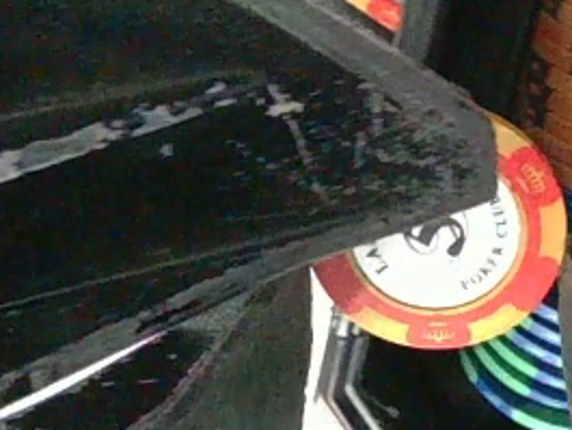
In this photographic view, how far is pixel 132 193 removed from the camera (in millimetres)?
110

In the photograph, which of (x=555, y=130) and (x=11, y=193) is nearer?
(x=11, y=193)

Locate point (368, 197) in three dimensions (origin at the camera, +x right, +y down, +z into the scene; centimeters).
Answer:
(1.0, -0.2, 11.6)

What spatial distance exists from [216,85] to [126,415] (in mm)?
40

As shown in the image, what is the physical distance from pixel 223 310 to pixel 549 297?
60mm

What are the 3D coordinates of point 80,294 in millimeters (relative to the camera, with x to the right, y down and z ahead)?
(-23, 9, 111)

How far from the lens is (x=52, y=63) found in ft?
0.34

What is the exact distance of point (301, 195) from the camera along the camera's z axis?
0.376 ft

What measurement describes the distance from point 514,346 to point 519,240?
0.03 m

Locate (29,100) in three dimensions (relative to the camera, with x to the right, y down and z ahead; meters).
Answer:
(-0.027, -0.012, 0.104)

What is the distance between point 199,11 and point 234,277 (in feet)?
0.10

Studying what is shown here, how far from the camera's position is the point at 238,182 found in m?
0.11

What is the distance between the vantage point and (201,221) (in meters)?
0.11

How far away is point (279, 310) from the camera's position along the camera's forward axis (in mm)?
119

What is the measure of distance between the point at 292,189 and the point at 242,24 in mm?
21

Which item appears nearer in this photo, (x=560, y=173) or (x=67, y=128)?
(x=67, y=128)

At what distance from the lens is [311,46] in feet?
0.35

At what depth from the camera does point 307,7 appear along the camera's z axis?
0.11m

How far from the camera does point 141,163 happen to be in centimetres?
10.8

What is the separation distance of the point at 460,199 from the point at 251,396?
0.04m
